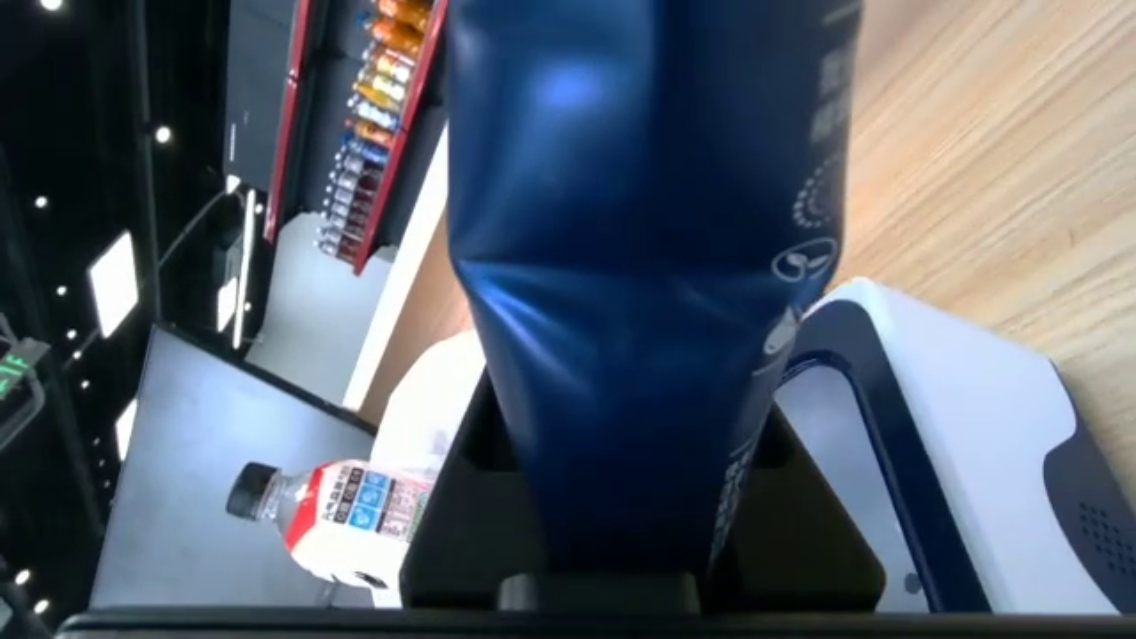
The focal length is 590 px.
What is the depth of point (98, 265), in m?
3.548
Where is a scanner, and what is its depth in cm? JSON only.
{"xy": [959, 444], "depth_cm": 12.0}
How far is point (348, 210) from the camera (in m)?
2.322
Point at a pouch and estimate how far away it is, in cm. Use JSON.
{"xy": [639, 265], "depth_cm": 4.9}
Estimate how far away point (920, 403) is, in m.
0.123
